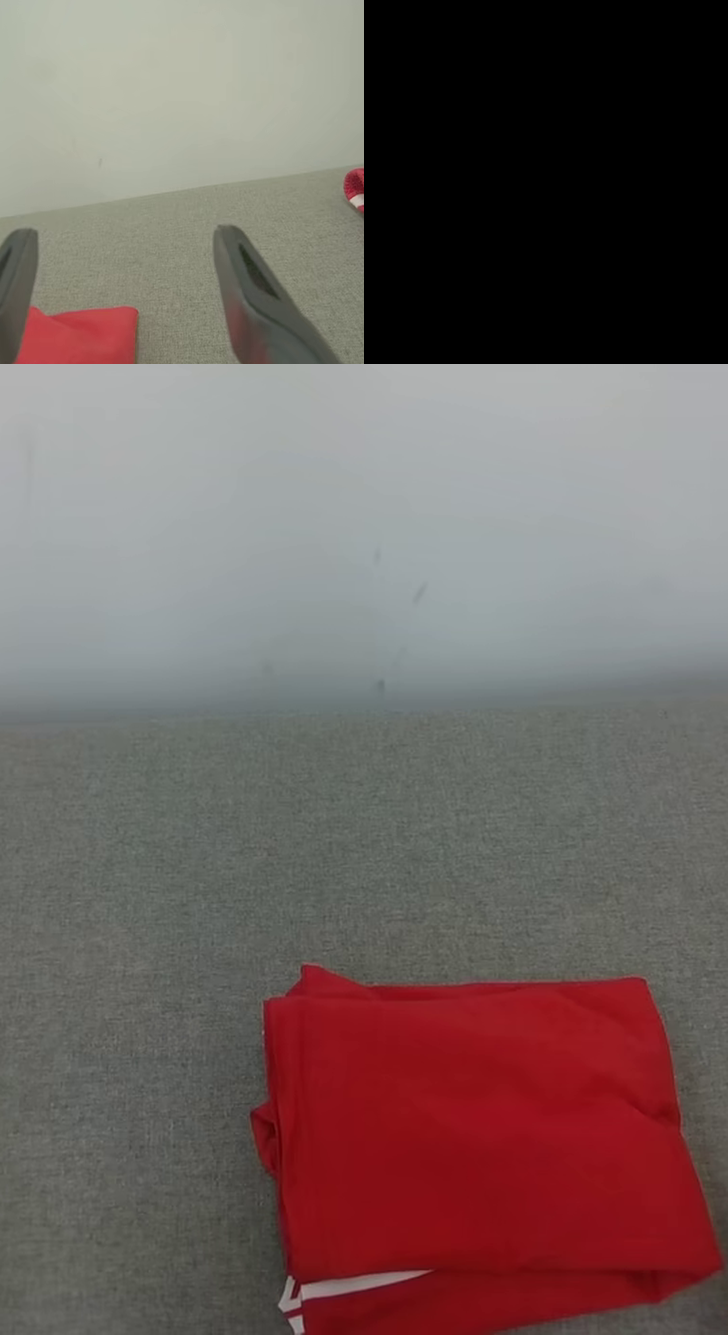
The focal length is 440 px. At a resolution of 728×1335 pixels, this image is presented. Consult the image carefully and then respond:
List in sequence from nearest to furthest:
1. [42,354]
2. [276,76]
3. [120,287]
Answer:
[42,354] → [120,287] → [276,76]

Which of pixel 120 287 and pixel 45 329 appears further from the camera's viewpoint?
pixel 120 287

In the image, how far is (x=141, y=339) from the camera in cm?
27.8

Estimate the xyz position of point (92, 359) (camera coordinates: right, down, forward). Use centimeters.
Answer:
(-4.8, 9.5, 22.3)

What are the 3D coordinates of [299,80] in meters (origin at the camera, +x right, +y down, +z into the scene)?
(0.154, -0.133, 0.615)

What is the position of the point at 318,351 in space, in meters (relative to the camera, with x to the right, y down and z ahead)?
(0.023, 0.028, 0.073)

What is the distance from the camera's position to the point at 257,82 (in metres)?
0.615

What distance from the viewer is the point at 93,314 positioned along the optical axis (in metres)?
0.284

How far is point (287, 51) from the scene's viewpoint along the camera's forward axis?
0.602 metres

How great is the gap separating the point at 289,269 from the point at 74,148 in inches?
16.39

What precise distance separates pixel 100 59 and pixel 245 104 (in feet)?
0.674

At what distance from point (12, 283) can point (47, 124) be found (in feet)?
1.900

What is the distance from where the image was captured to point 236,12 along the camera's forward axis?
58.6cm

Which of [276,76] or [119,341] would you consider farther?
[276,76]

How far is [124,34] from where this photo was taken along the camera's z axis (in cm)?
59.3

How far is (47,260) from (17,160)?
31.7cm

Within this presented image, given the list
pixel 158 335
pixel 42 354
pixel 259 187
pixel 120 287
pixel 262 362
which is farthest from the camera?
pixel 259 187

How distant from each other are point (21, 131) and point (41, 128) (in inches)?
1.28

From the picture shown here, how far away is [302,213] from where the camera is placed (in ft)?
1.318

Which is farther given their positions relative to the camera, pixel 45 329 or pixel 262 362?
pixel 45 329

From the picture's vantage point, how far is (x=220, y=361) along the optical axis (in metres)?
0.255

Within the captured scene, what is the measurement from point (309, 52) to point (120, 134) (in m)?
0.273

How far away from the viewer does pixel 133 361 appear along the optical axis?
249mm
